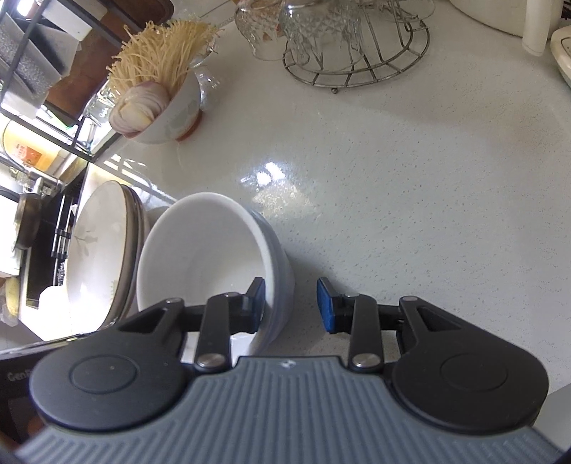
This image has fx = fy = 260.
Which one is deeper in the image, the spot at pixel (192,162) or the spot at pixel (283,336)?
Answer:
the spot at pixel (192,162)
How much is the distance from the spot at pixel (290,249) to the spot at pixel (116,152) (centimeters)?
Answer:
41.9cm
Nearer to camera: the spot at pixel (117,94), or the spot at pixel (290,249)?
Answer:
the spot at pixel (290,249)
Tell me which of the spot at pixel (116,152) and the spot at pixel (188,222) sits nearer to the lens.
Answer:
the spot at pixel (188,222)
